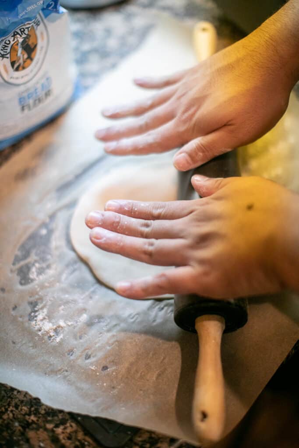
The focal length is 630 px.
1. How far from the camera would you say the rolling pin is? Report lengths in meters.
roughly 0.504 m
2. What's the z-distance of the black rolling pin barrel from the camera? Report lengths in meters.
roughly 0.506 m
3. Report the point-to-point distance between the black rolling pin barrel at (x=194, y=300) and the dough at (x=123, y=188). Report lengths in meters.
roughly 0.177 m
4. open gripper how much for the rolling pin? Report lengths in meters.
roughly 0.056 m
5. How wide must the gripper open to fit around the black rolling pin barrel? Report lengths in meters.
roughly 0.058 m
